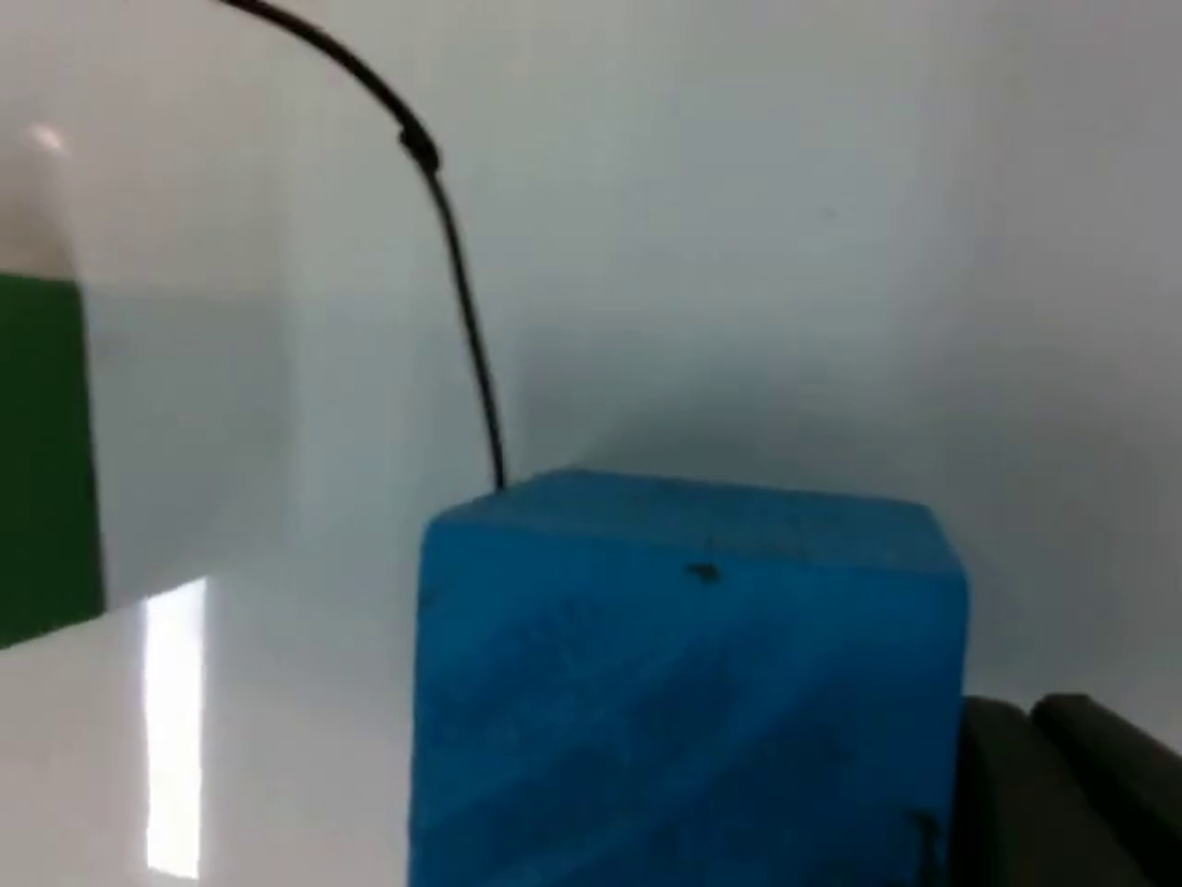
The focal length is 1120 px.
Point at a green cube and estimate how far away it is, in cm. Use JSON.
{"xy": [37, 462], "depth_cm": 15.3}
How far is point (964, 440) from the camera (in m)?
0.139
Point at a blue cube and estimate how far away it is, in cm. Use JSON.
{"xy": [684, 684], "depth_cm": 9.6}
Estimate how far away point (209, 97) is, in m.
0.157
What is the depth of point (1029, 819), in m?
0.092
